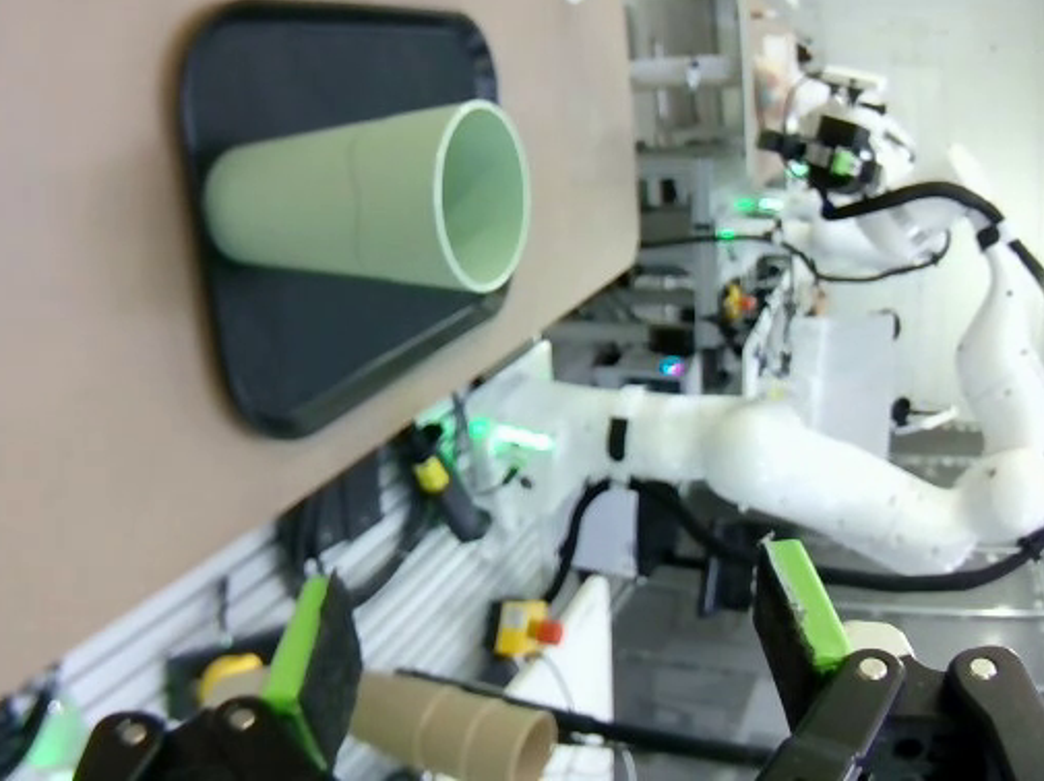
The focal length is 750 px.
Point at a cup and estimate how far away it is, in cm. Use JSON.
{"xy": [408, 197], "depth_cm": 30.8}
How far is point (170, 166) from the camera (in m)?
0.365
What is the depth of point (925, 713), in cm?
9.2
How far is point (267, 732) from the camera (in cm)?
9.4
